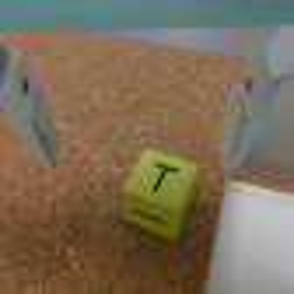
Query: Give me the width of the yellow block at pixel (159, 197), please.
A. 3.5cm B. 7.3cm C. 31.8cm D. 15.2cm
Result: A. 3.5cm
Query: what depth is the yellow block at pixel (159, 197) at
A. 20.0cm B. 14.3cm
Result: A. 20.0cm
